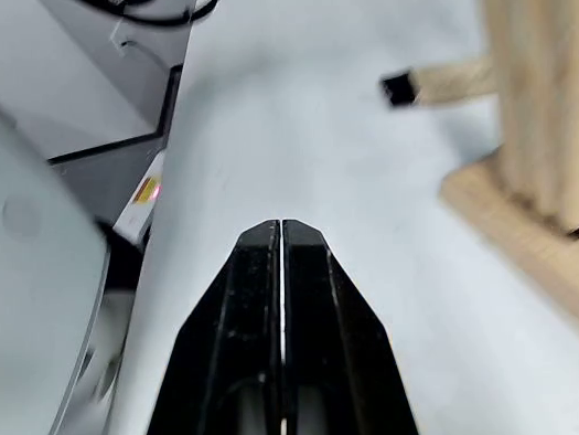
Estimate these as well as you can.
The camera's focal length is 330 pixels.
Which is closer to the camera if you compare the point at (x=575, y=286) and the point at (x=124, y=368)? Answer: the point at (x=575, y=286)
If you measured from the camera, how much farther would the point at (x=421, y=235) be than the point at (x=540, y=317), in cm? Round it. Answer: 4 cm
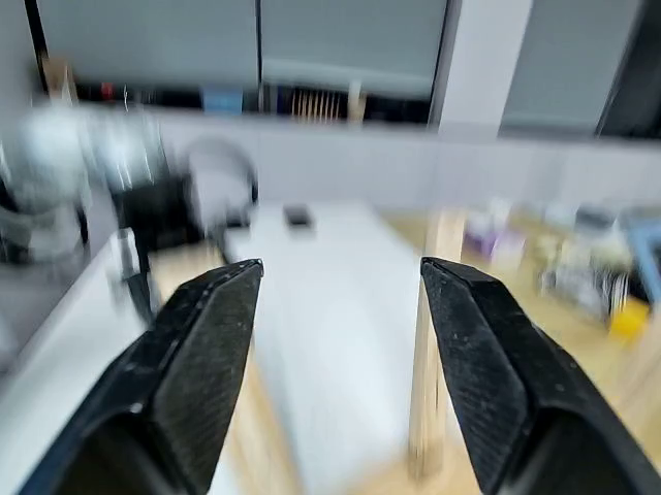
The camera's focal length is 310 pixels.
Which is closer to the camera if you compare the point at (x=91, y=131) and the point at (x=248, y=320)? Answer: the point at (x=248, y=320)
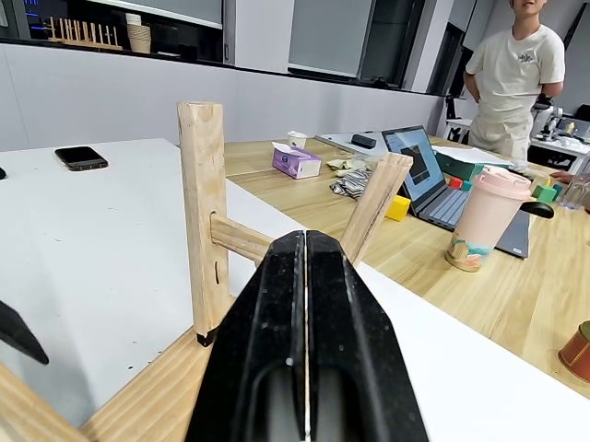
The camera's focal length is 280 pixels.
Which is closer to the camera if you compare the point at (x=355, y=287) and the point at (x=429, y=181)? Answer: the point at (x=355, y=287)
